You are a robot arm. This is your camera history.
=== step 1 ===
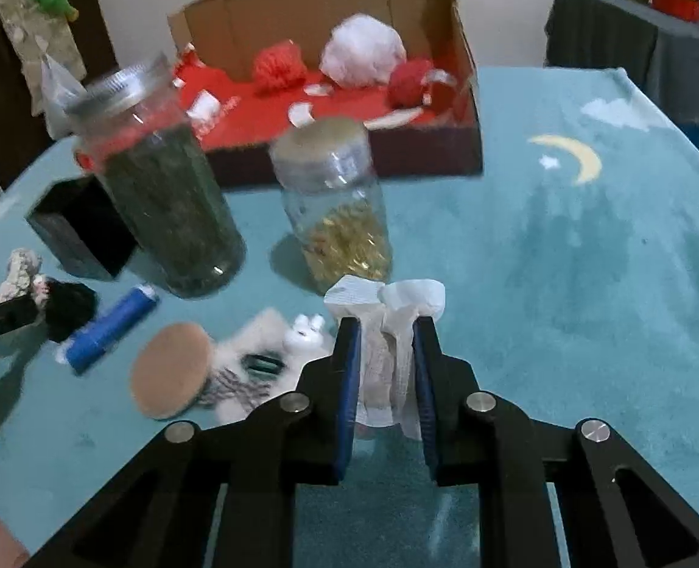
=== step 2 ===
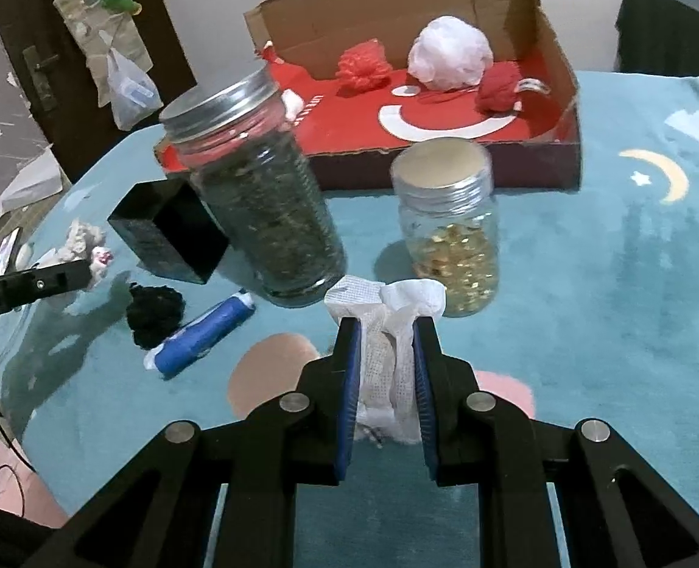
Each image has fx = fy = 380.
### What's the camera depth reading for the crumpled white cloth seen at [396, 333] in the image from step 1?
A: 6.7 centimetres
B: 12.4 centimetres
B

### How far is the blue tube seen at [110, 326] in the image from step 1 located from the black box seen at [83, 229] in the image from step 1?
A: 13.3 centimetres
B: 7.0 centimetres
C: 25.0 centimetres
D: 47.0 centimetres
B

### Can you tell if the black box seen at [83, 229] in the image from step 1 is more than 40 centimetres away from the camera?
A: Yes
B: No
B

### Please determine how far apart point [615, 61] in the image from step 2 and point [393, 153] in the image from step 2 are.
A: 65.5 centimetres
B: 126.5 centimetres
B

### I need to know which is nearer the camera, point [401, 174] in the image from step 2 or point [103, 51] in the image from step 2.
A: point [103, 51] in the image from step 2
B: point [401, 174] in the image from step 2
B

